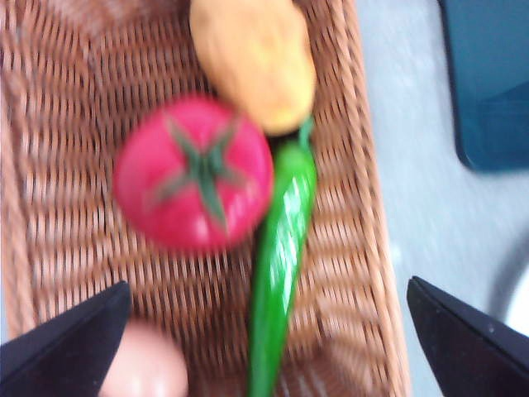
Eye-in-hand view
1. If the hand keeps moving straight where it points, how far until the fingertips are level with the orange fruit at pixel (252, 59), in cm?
10.7
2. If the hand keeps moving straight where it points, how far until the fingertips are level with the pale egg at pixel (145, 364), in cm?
5.7
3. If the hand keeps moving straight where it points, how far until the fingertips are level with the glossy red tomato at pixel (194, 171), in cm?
6.9
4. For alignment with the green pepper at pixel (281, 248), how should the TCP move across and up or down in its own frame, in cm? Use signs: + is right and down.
(0.5, 3.6)
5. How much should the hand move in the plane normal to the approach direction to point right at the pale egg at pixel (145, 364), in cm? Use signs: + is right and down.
(-7.0, 8.6)
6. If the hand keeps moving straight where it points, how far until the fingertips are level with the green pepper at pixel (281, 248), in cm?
9.5
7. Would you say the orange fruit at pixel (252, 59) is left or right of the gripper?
left
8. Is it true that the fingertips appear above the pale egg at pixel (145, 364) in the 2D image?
yes
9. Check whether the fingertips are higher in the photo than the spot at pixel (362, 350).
yes
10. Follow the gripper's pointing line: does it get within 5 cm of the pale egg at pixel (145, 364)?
no
